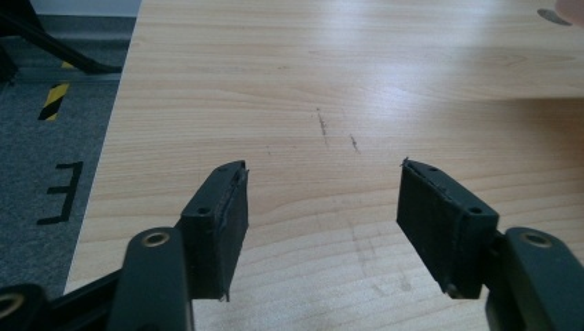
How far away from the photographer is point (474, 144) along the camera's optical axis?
0.766 feet

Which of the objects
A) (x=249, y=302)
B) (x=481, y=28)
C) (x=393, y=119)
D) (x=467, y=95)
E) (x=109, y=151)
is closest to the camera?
(x=249, y=302)

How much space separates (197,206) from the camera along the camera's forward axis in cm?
7.4

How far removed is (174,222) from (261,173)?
59 mm

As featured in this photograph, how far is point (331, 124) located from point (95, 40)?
4.297 feet

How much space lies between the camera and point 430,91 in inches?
10.58

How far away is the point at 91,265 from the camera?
143 millimetres

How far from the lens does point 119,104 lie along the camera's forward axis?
8.21 inches

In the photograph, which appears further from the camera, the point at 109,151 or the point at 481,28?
the point at 481,28

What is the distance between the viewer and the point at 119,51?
113.9 cm

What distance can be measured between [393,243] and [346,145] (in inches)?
2.98

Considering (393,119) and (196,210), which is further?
(393,119)

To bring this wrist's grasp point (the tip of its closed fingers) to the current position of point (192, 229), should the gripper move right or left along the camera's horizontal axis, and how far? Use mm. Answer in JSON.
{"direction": "left", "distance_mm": 33}

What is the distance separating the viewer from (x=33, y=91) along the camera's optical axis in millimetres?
981

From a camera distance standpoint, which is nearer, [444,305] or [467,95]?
[444,305]

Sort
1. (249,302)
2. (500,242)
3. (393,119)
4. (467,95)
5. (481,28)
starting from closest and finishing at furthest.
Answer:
(500,242)
(249,302)
(393,119)
(467,95)
(481,28)

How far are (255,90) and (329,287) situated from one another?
157 millimetres

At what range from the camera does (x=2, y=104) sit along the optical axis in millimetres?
934

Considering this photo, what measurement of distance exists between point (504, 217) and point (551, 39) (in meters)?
0.32

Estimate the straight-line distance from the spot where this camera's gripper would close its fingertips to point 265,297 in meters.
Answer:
0.07

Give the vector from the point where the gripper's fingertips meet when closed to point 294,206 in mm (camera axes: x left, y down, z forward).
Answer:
(8, 17, 65)

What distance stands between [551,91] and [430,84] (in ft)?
0.44

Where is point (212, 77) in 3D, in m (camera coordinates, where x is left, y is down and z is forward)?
(0.064, -0.071, 0.240)

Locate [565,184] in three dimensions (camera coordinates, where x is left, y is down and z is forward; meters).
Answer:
(-0.202, 0.014, 0.219)

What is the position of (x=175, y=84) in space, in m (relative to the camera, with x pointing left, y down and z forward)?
(0.090, -0.062, 0.229)

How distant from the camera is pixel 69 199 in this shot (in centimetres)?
76.9

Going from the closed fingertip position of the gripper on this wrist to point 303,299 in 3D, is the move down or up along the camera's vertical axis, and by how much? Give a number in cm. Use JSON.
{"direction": "down", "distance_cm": 5.9}
